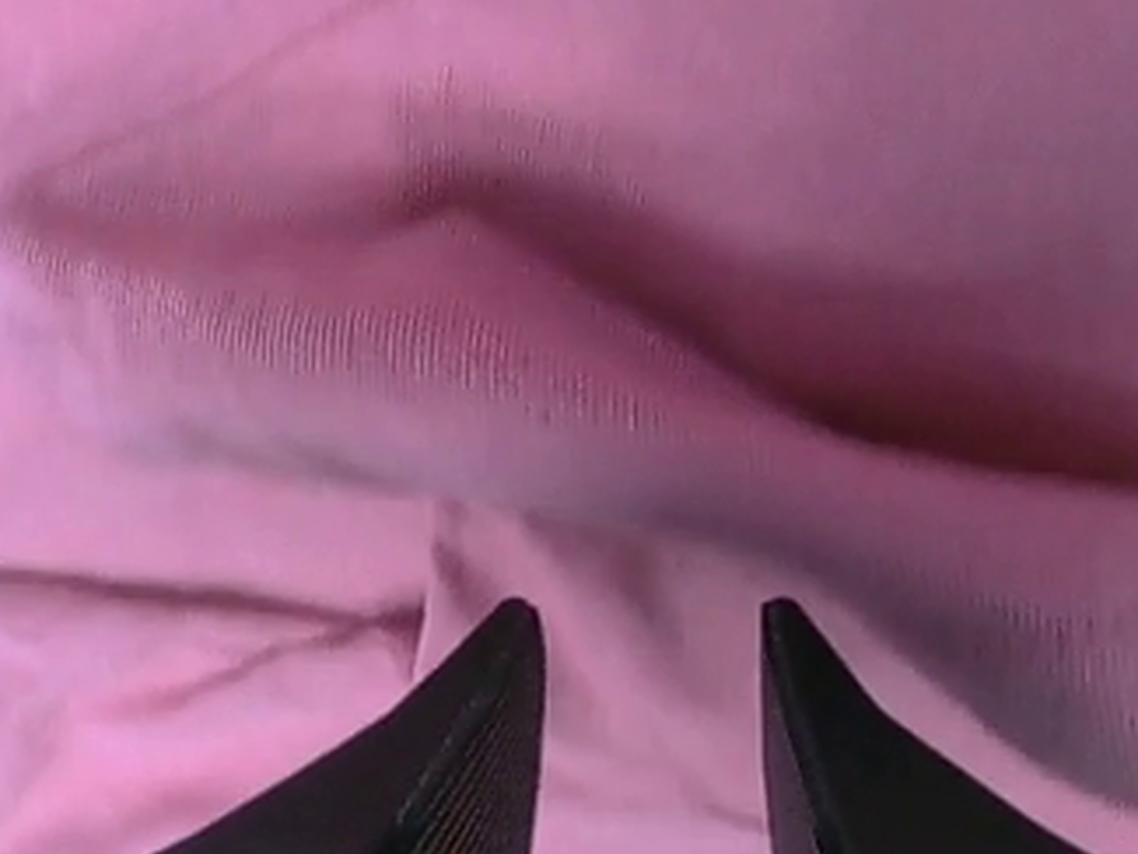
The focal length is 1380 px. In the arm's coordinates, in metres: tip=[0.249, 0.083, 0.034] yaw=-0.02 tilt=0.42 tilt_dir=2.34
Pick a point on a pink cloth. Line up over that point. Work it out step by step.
Pink cloth: pixel (1090, 145)
Spot straight below the gripper: (685, 553)
Error right in the image ≈ 0.038 m
Error up in the image ≈ 0.052 m
Image right, in the arm's axes = (cos(yaw), sin(yaw)) = (cos(-0.02), sin(-0.02)) = (1.000, -0.020)
Image up, in the arm's axes = (-sin(yaw), cos(yaw)) = (0.020, 1.000)
Move = error right × image right + error up × image up = 0.038 × (1.000, -0.020) + 0.052 × (0.020, 1.000) = (0.039, 0.051) m
Target = tip + move = (0.249, 0.083) + (0.039, 0.051) = (0.288, 0.134) m
Distance to move = √(0.039² + 0.051²) = 0.064 m
Already lined up (within 0.02 m)? 0.064 ≥ 0.02, so no
